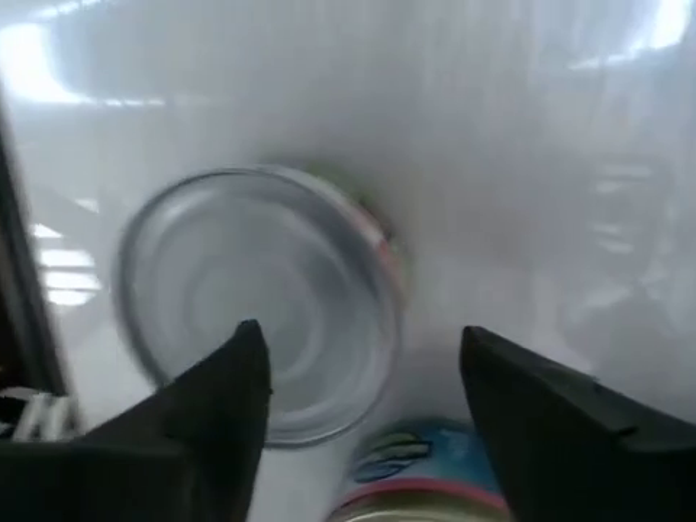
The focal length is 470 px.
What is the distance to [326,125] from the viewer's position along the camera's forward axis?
0.143 m

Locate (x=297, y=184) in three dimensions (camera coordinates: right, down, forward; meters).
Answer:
(-0.012, -0.018, 0.112)

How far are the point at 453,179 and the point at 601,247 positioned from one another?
46mm

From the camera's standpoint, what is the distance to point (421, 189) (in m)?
0.143

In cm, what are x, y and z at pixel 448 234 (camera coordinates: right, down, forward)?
(3.1, -0.8, 14.6)

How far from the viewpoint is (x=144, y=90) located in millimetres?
153

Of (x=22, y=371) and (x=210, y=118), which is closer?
(x=210, y=118)

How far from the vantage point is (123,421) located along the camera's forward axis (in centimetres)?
6.0

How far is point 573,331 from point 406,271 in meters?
0.054

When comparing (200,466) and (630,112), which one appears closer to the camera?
(200,466)

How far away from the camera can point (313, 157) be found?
0.483 feet

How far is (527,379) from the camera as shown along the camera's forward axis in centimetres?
7.7

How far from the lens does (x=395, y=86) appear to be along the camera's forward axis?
135 millimetres

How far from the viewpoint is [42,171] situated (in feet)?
0.573

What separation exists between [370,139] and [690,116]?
0.082m

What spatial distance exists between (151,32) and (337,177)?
0.076m

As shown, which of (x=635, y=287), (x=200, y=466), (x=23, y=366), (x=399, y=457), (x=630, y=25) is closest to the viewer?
(x=200, y=466)
